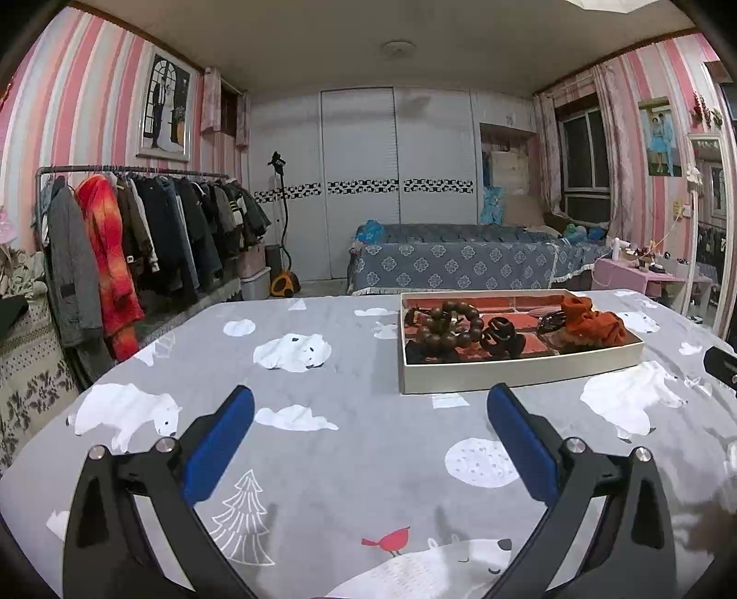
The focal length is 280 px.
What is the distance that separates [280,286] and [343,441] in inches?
123.78

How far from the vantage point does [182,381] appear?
290mm

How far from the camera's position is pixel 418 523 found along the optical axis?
137 mm

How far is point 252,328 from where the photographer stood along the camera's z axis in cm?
44.3

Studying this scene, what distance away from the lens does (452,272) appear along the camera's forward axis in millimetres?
1570

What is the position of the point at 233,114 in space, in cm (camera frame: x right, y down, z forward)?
(-170.6, -236.9, 268.7)

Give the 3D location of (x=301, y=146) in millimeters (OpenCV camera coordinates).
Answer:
(-847, -1975, 3133)

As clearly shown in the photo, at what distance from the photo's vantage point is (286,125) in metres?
3.024

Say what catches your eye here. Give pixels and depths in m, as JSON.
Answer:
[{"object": "bench", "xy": [350, 443], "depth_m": 0.216}]

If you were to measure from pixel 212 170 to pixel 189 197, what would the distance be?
4.381ft

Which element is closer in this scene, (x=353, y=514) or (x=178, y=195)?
(x=353, y=514)

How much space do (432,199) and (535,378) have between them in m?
3.426

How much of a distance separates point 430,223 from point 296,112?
89.96 inches

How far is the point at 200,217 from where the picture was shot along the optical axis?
1.539 m

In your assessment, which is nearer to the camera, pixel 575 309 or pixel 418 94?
pixel 575 309

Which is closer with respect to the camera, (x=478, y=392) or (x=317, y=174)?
(x=478, y=392)

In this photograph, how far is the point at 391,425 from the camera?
0.236 metres

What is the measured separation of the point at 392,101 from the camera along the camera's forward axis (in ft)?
9.567
